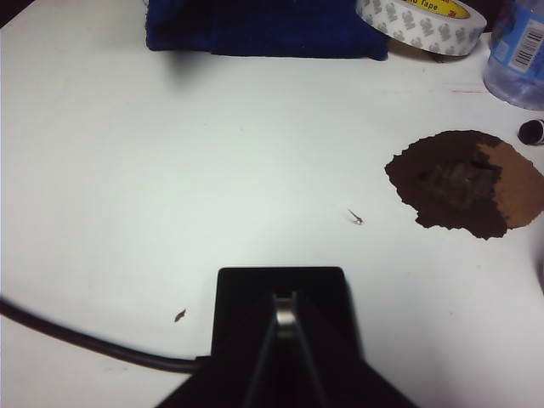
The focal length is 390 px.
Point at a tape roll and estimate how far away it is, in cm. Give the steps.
Location: (421, 24)
Opposite edges: (376, 28), (484, 28)
Span in pixels = 484 - 376 = 108 px
Actual span ≈ 9.6 cm
Depth = focal length * actual span / span in pixels = 390 * 9.6 / 108 = 34.7 cm
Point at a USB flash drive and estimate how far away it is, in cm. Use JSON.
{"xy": [286, 317], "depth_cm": 8.7}
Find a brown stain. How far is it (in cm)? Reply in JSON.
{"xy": [467, 191], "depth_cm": 23.3}
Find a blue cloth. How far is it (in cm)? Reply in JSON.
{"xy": [264, 29], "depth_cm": 34.9}
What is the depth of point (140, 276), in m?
0.182
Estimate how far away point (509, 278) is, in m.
0.192
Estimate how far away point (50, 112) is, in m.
0.274
